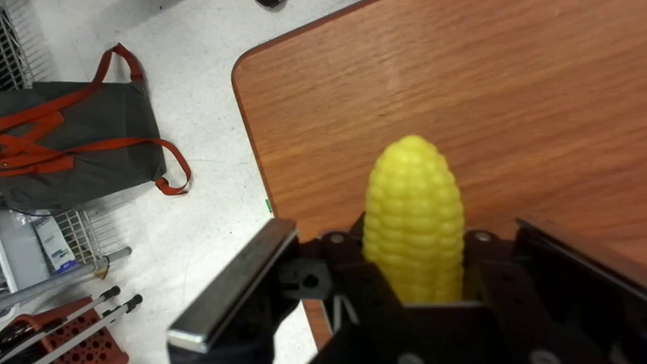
Q: Which is nearer to us in this shot, the desk near 546,101 or the maize near 413,213?
(1) the maize
(2) the desk
A: (1) the maize
Q: How much distance lies between the spot at pixel 503,210 and the spot at pixel 149,231, point to point?
(1) 1911 mm
(2) 1146 mm
(3) 3185 mm
(4) 688 mm
A: (2) 1146 mm
Q: is the camera less than 100 mm away from the spot at pixel 630,251
(1) No
(2) Yes
A: (1) No
Q: In terms of distance from the camera, does the spot at pixel 349,87 exceed the spot at pixel 186,167?
(1) Yes
(2) No
A: (2) No
Q: How far from the camera would you say the spot at pixel 503,210 is?
(1) 306 mm
(2) 105 mm
(3) 179 mm
(4) 62 mm
A: (3) 179 mm
Q: For this image, determine the depth of the spot at pixel 127,154.
(1) 555 mm
(2) 929 mm
A: (2) 929 mm
